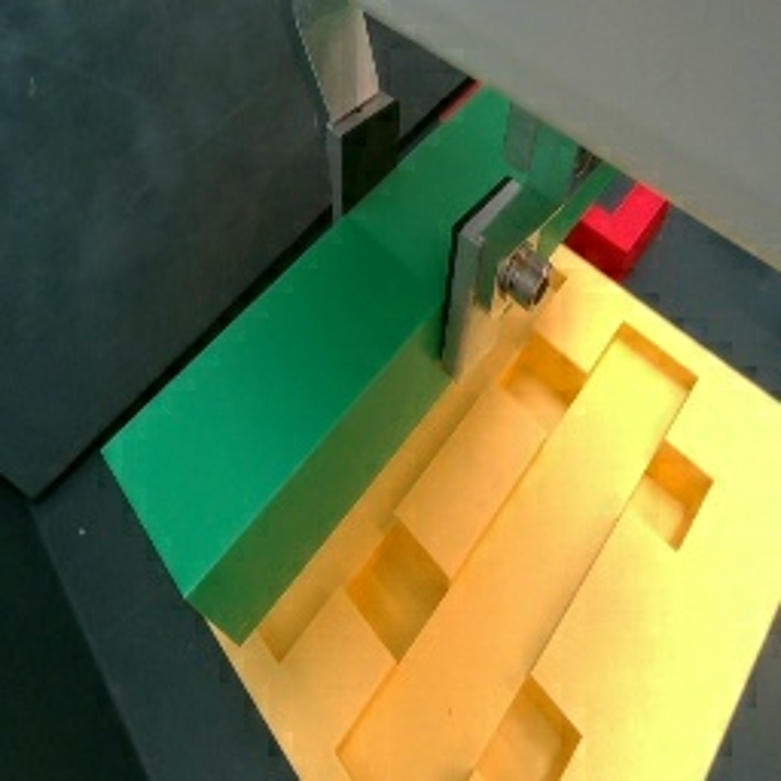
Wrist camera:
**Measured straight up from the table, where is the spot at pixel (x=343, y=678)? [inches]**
2.0

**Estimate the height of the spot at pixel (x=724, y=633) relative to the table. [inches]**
2.1

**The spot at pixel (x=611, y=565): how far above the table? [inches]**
2.1

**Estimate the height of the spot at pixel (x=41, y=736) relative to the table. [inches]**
1.9

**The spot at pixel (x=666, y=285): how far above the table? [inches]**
0.0

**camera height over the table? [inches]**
9.9

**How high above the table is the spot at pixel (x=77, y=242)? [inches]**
2.5

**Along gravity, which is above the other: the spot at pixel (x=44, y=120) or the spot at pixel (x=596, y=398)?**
spot at pixel (x=44, y=120)

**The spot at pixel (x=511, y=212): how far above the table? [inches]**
6.8

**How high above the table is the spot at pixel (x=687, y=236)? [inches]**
0.0

